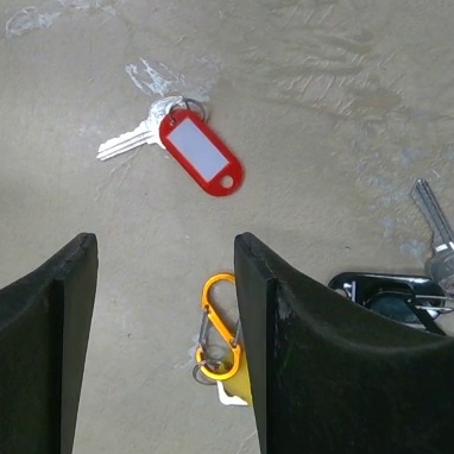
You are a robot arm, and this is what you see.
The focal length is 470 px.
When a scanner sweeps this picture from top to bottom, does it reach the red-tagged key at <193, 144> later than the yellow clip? no
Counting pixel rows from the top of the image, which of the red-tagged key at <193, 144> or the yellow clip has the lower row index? the red-tagged key
